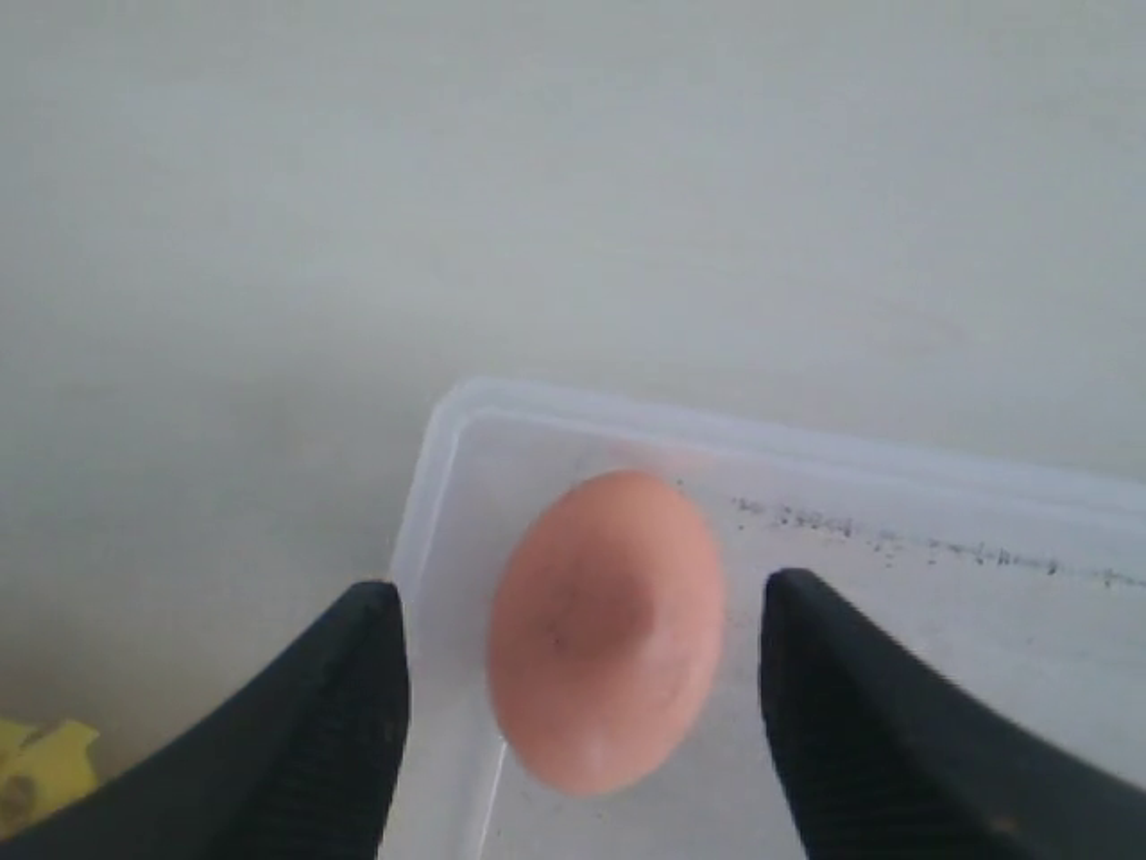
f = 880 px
Am I right that the egg is wider than 100mm? (Y/N)
=> N
Find the depth of the egg. [mm]
=> Approx. 148mm
